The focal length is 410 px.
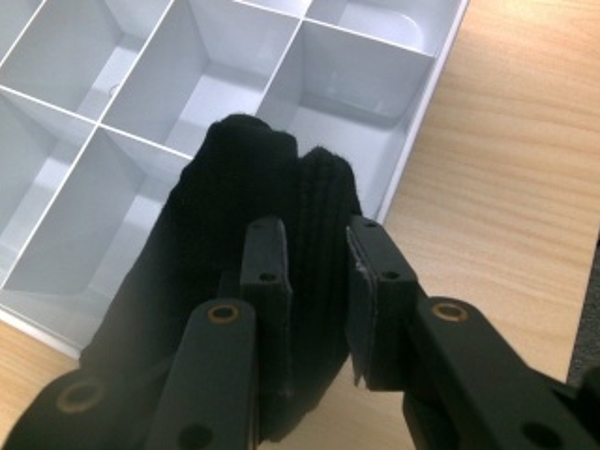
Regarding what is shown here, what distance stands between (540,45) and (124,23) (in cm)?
23.9

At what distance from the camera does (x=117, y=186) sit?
0.197 metres

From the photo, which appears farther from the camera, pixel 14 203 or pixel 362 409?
pixel 14 203

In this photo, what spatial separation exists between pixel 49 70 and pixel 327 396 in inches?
8.49

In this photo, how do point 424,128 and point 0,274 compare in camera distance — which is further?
point 424,128

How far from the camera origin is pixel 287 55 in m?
0.178

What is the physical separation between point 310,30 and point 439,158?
0.093 m

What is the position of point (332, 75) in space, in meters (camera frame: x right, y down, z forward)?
(0.016, -0.074, 0.203)

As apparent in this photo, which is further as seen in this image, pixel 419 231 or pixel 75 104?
pixel 75 104

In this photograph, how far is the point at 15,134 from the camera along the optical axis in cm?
19.9

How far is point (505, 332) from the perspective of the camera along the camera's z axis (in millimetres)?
194

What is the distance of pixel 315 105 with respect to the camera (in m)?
0.224

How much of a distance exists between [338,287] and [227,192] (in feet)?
0.130

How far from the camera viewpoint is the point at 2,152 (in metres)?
0.195

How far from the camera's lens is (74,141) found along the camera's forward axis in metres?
0.214

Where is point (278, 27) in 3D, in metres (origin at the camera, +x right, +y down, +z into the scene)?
(-0.010, -0.091, 0.187)

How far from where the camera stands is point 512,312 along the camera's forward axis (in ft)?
0.644

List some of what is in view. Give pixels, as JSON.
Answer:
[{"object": "black cloth", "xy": [203, 225]}]
